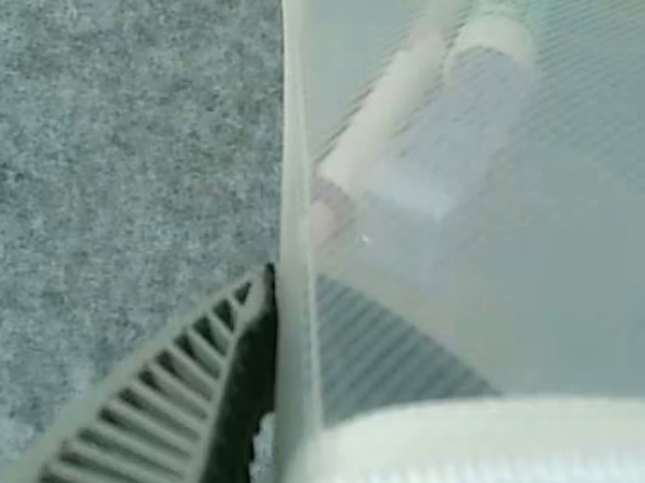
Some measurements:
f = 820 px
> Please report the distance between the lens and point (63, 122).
~229 mm
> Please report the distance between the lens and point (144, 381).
~92 mm
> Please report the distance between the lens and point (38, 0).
~226 mm
